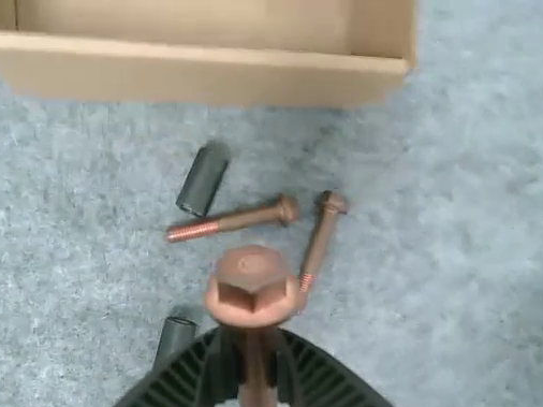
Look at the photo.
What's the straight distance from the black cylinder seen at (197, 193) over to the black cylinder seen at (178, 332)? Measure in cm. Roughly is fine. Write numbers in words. Seven centimetres
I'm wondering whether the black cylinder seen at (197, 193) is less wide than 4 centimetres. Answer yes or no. Yes
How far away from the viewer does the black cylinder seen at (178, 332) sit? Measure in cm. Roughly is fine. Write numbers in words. Twenty-six centimetres
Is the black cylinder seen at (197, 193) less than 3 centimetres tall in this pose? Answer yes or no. Yes
